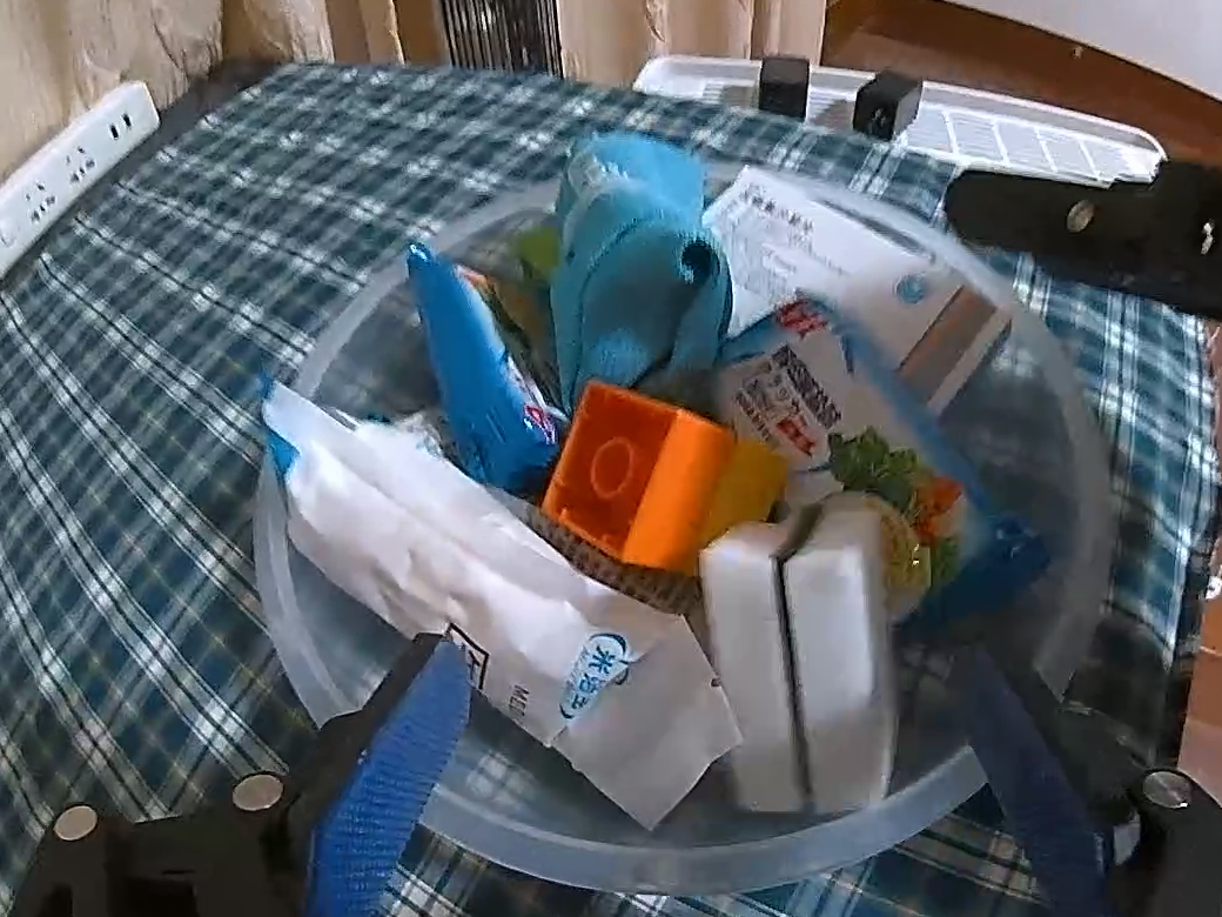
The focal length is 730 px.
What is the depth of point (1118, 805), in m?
0.066
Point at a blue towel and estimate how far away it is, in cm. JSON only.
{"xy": [643, 282], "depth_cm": 15.7}
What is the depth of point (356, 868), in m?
0.068
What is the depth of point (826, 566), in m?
0.125
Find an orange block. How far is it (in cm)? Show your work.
Location: (650, 479)
Edge pixels: (632, 563), (694, 413)
Apparent size = √((694 - 632)² + (563 - 413)²) = 162 px
Actual size ≈ 3.2 cm
Distance from the camera = focal length × actual size / apparent size = 730 × 3.2 / 162 = 14.4 cm
